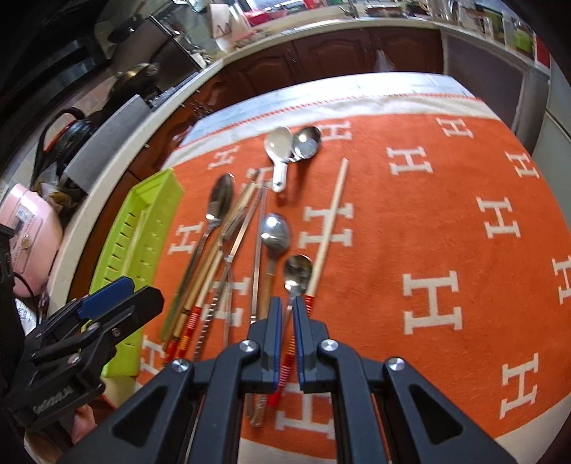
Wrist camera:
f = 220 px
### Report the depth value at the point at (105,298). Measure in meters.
0.132 meters

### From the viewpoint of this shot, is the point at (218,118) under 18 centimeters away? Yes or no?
no

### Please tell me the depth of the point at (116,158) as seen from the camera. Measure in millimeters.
361 millimeters

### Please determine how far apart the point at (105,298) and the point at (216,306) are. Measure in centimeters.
10.4 centimeters

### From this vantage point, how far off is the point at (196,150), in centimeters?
38.0 centimeters

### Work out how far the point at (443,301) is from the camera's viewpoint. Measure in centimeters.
12.4 centimeters

